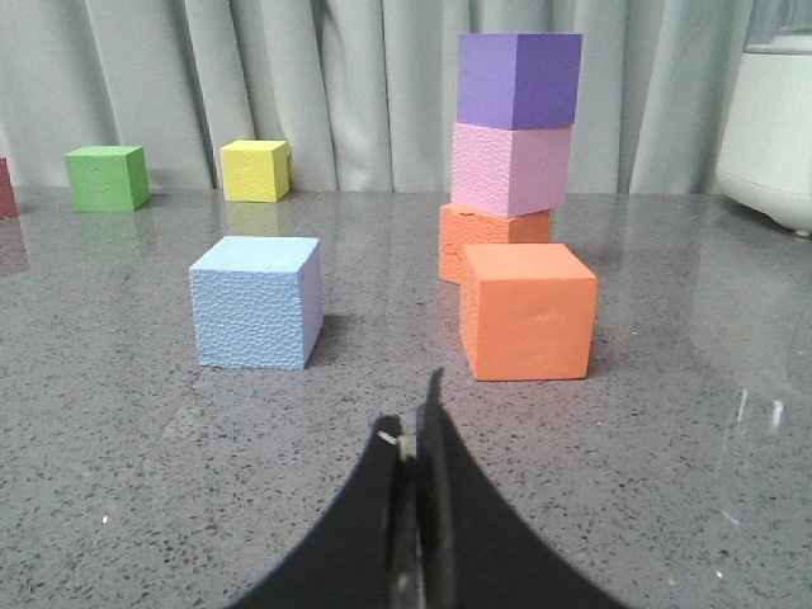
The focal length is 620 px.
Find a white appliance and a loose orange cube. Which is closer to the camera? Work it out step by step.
White appliance: at (768, 127), depth ≈ 59.4 cm
Loose orange cube: at (529, 311), depth ≈ 32.9 cm
Depths: 32.9 < 59.4
Answer: loose orange cube
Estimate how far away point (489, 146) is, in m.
0.435
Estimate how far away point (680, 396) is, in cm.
33.1
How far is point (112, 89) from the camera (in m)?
0.727
